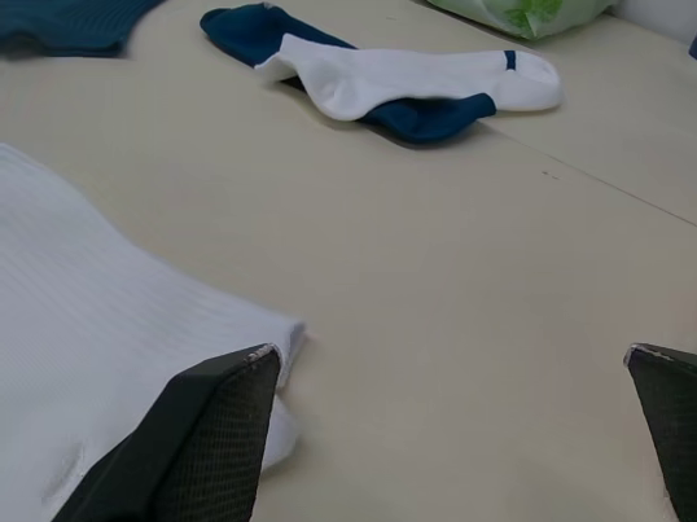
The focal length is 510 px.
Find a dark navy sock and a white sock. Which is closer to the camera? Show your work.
Dark navy sock: pixel (249, 33), depth ≈ 33.6 cm
White sock: pixel (346, 83), depth ≈ 30.2 cm
Compare the depths: 30.2 < 33.6
Closer: white sock
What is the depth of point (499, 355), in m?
0.19
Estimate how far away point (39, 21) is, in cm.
28.9
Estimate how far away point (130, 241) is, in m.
0.20
